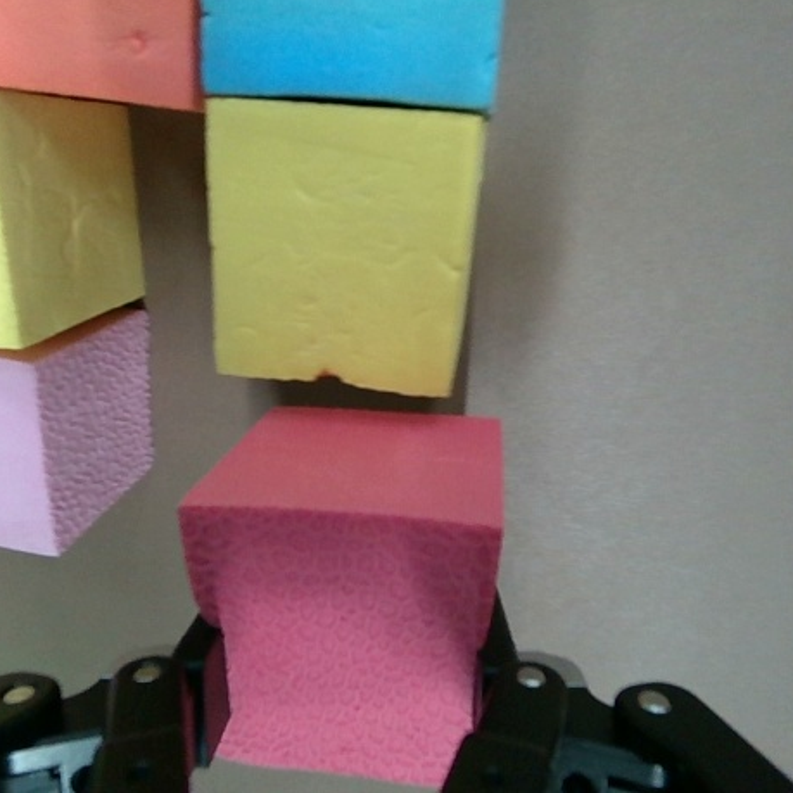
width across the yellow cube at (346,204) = 5.8 cm
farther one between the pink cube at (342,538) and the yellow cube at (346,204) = The yellow cube
